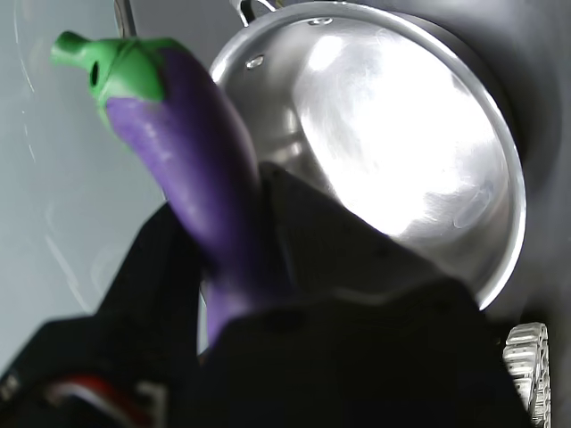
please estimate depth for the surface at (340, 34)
0.256 meters
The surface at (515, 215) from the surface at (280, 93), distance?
0.203 meters
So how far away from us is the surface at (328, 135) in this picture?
0.312 meters
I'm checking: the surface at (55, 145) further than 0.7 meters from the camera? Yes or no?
no
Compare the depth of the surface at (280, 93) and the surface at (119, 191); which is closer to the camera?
the surface at (280, 93)
